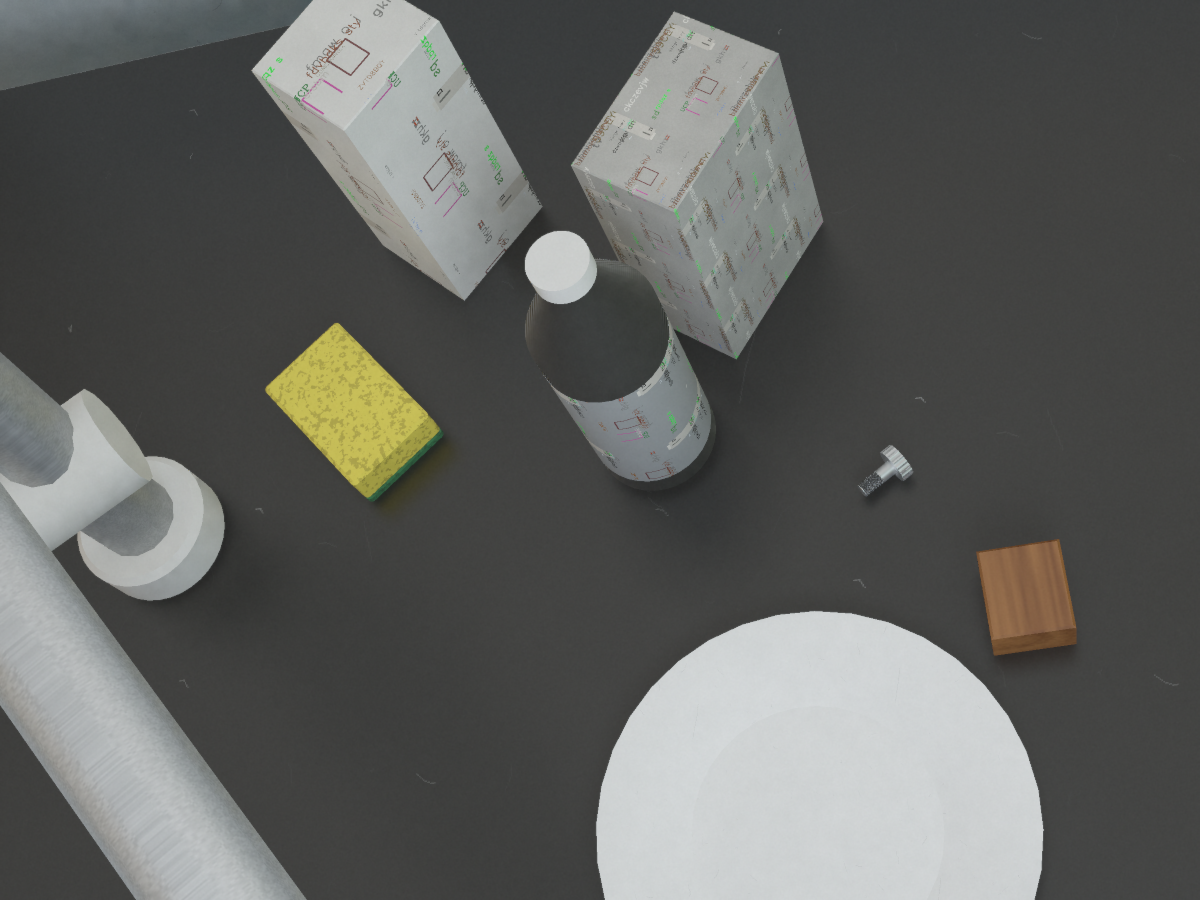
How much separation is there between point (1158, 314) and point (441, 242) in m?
0.388

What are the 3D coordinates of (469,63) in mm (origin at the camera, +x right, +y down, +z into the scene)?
(-81, -240, 1090)

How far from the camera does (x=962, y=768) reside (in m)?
0.851

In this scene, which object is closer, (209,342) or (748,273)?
(748,273)

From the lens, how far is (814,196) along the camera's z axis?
37.81 inches

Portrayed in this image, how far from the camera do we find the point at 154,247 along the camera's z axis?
1.098 m

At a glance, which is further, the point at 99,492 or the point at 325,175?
the point at 325,175

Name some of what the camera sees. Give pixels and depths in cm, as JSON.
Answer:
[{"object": "sponge", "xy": [354, 412], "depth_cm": 98.4}]

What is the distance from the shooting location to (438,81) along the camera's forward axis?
0.895 m

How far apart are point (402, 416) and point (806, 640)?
0.258m

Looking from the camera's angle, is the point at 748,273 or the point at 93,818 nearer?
the point at 93,818

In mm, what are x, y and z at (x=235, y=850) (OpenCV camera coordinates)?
(-122, 134, 587)

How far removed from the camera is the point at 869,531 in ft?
3.006

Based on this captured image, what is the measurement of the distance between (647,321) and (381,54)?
0.194 meters

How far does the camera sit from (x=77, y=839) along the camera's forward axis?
3.157ft

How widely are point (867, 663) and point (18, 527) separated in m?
0.430

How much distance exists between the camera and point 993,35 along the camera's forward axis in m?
1.007

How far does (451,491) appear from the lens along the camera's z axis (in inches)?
38.76
